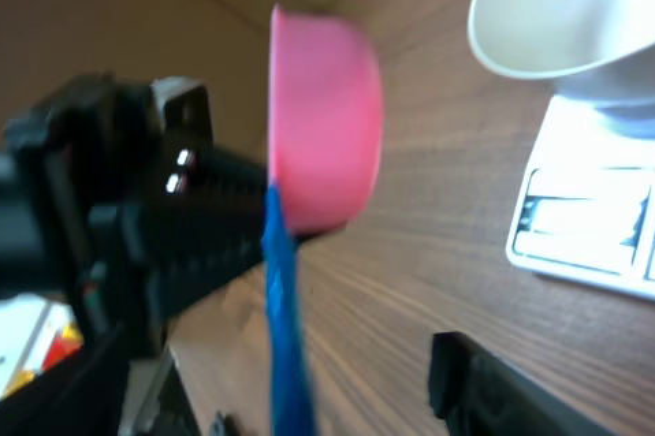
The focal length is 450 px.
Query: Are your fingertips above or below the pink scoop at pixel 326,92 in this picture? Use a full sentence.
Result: The fingertips appear below the pink scoop at pixel 326,92 in the picture.
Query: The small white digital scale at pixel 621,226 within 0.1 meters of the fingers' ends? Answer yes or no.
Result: no
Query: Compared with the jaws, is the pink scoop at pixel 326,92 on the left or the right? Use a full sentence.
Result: In this image, the pink scoop at pixel 326,92 sits on the gripper's right.
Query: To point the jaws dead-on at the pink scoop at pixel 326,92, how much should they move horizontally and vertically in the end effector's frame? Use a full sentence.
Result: To line the gripper up with the pink scoop at pixel 326,92 in its own frame, it should move 11 millimeters to the right and 44 millimeters up.
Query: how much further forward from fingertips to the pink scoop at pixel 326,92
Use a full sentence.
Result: Counting only the direction the gripper points, the pink scoop at pixel 326,92 is ahead of the jaw tips by 52 millimeters.
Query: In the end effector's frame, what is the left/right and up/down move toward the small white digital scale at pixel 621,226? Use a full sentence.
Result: To line the gripper up with the small white digital scale at pixel 621,226 in its own frame, it should move 167 millimeters to the right and 37 millimeters down.
